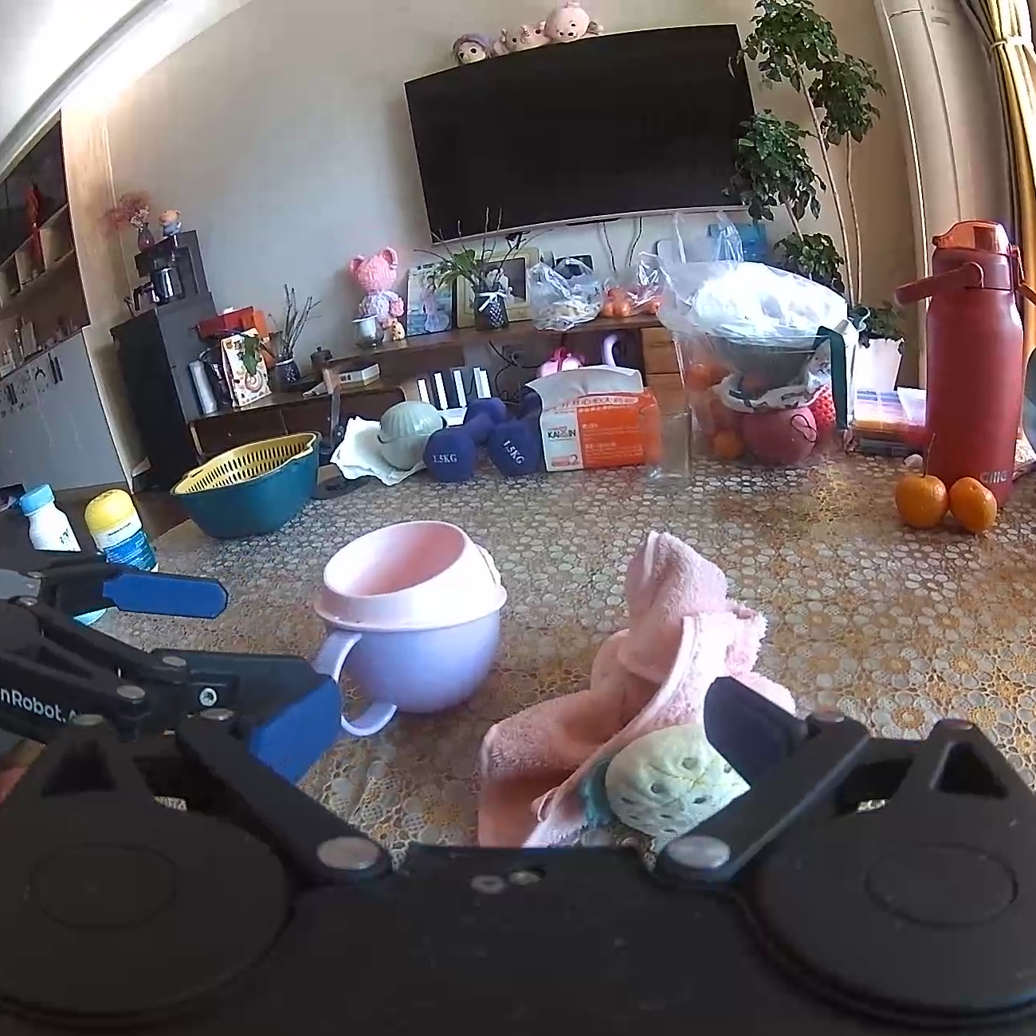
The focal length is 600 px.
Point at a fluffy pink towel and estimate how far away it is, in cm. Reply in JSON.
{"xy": [686, 638], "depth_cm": 24.5}
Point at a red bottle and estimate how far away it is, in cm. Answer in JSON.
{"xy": [978, 285], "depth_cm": 35.5}
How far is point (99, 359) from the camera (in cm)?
241.7
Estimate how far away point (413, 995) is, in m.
0.038
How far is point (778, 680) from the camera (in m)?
0.321
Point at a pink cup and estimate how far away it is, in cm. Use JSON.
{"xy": [411, 598], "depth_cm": 28.6}
